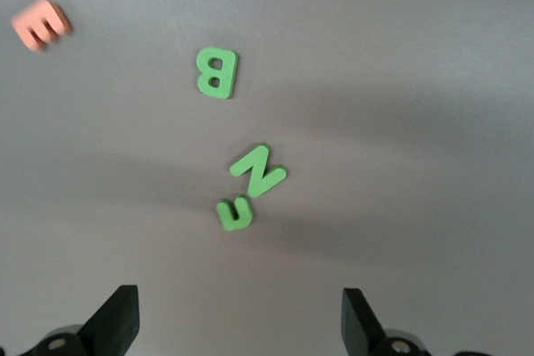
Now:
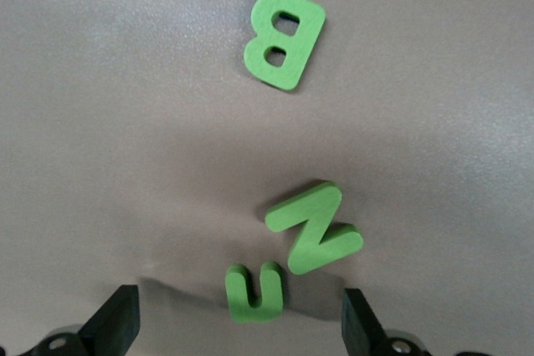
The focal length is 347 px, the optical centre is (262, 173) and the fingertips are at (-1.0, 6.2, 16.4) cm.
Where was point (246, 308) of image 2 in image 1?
[232, 221]
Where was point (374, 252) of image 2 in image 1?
[297, 177]
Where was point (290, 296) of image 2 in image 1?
[256, 211]
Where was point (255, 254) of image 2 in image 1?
[231, 191]
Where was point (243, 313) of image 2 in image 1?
[231, 224]
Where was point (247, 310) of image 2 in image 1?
[233, 222]
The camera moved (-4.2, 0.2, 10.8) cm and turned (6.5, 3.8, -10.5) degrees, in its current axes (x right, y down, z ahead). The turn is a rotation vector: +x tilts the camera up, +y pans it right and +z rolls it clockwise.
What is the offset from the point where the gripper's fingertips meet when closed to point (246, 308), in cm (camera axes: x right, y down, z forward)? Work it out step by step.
Match in image 1: (232, 221)
Lens distortion: small
With the camera's turn undone = (232, 221) rotated by (-6.5, -3.8, 10.5) degrees = (196, 254)
Disparity in y = 254 - 308 = -54 px
Pixels from centre = 254 - 173 = 81 px
Depth = (focal length * move down - pixels from centre * move ahead) / disparity = (347 * 0.2 - 81 * 10.8) / (-54) = (69.4 - 874.8) / (-54) = -805.4 / (-54) = 14.9 cm
Right of the camera = (x - centre x) * depth / focal length = (246 - 262) * 14.9 / 347 = -0.7 cm
Down from the camera = (y - centre y) * depth / focal length = (308 - 173) * 14.9 / 347 = 5.8 cm
From the fingertips = (right, down, depth) - fingertips = (-0.7, 5.8, 14.9) - (-1.0, 6.2, 16.4) = (0.3, -0.4, -1.5) cm
Would closing now pinch that exact spot? yes
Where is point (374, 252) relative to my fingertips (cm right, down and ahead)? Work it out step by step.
Match in image 1: (297, 177)
Lens distortion: small
With the camera's turn undone = (297, 177) rotated by (-6.5, -3.8, 10.5) degrees = (269, 221)
Disparity in x = 269 - 374 = -105 px
Pixels from centre = 269 - 262 = 7 px
Depth = (focal length * move right - pixels from centre * move ahead) / disparity = (347 * (-4.2) - 7 * 10.8) / (-105) = (-1457.4 - 75.6) / (-105) = -1533 / (-105) = 14.6 cm
Right of the camera = (x - centre x) * depth / focal length = (374 - 262) * 14.6 / 347 = 4.7 cm
Down from the camera = (y - centre y) * depth / focal length = (252 - 173) * 14.6 / 347 = 3.3 cm
From the fingertips = (right, down, depth) - fingertips = (4.7, 3.3, 14.6) - (-1.0, 6.2, 16.4) = (5.7, -2.9, -1.8) cm
Would closing now pinch that exact spot? no
